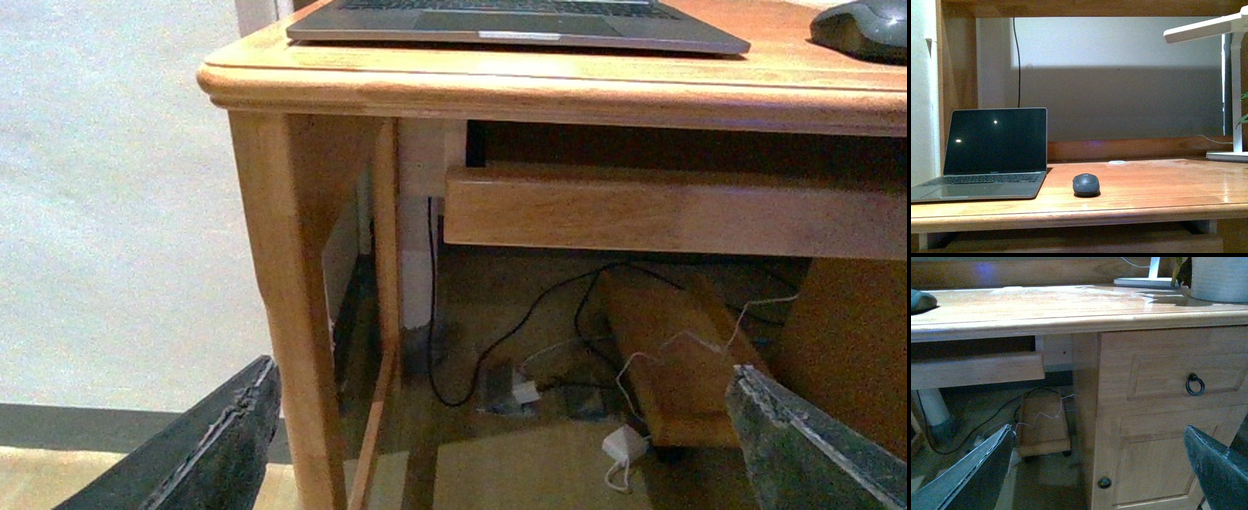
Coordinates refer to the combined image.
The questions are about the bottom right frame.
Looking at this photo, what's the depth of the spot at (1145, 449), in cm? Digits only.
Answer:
54.7
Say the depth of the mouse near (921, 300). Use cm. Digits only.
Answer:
38.5
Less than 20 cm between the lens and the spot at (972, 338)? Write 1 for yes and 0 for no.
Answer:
0
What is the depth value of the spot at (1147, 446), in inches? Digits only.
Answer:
21.3
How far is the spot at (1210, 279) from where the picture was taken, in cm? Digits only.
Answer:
45.0
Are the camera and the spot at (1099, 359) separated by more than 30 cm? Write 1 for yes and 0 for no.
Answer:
1
